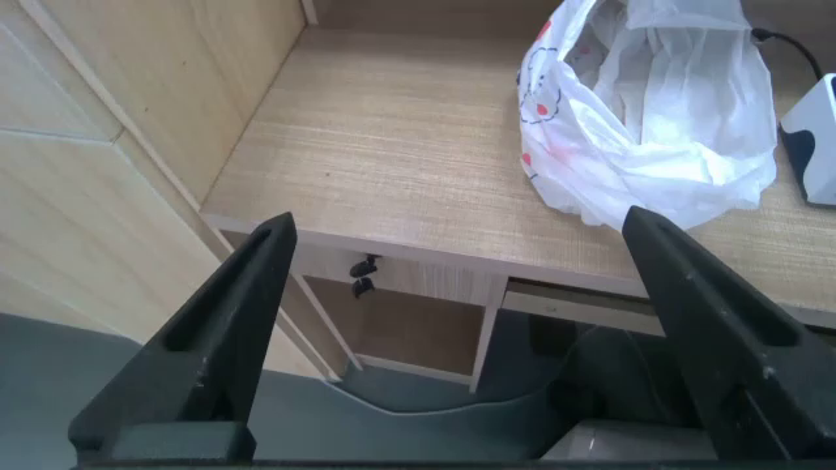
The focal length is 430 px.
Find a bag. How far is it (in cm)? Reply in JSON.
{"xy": [645, 90], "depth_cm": 48.7}
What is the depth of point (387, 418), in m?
1.005
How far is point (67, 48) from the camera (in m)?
0.284
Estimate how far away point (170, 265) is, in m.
0.542
